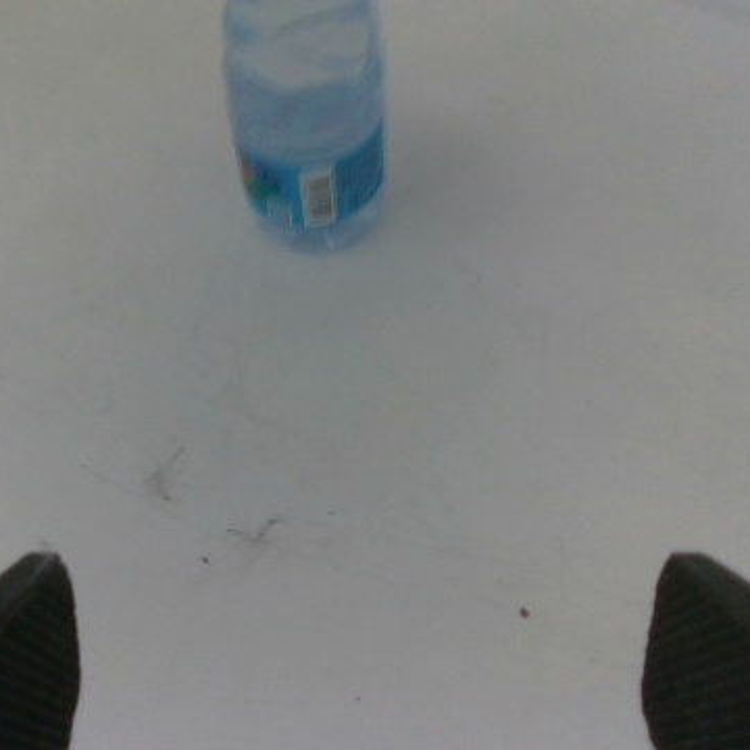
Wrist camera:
[request] How much reach is still needed along the approach axis to get level with the bottle (m)? Number only.
[reply] 0.273
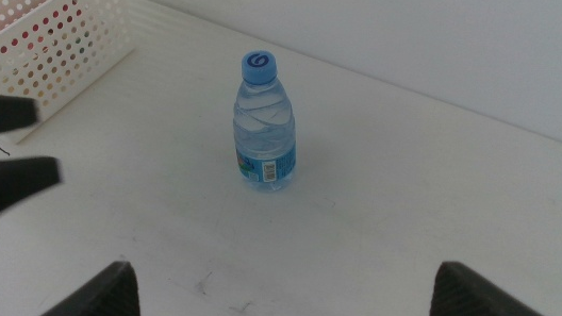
[request] How much reach is still needed along the approach axis to get level with the bottle (m)? Number only.
[reply] 0.345
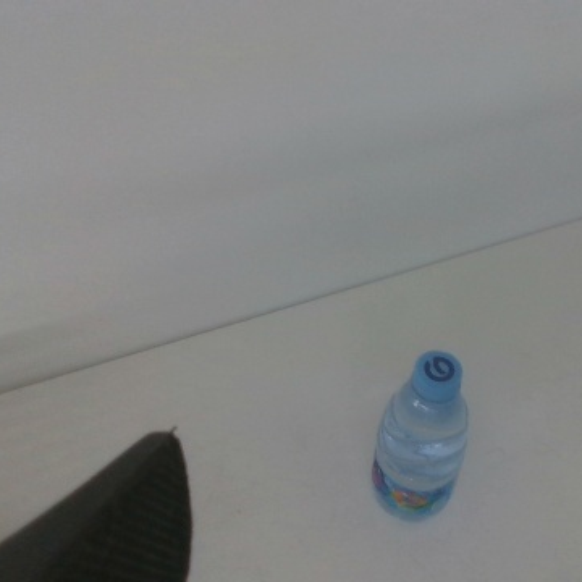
[request] How much reach is still needed along the approach axis to get level with the bottle (m)? Number only.
[reply] 0.307
